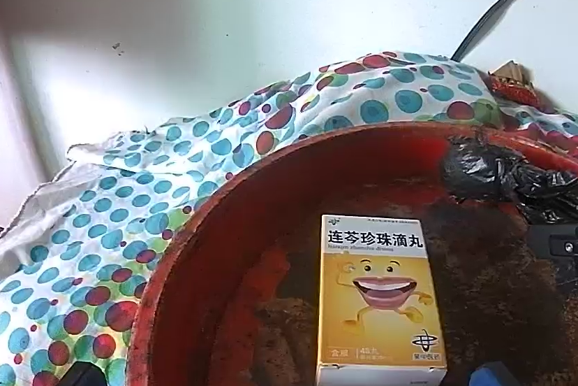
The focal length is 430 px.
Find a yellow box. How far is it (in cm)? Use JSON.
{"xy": [380, 340], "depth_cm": 16.1}
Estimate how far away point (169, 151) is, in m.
0.527
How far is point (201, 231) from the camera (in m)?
0.198
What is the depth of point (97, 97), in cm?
60.8
